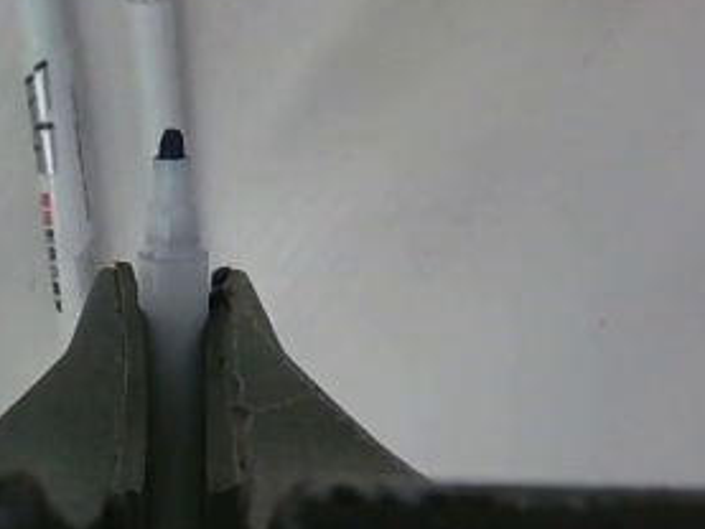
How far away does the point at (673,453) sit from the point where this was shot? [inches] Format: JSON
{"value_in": 11}

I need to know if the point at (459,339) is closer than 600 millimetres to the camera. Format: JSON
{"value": true}

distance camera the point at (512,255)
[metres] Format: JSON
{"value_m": 0.24}

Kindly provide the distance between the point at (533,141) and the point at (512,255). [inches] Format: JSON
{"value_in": 1}

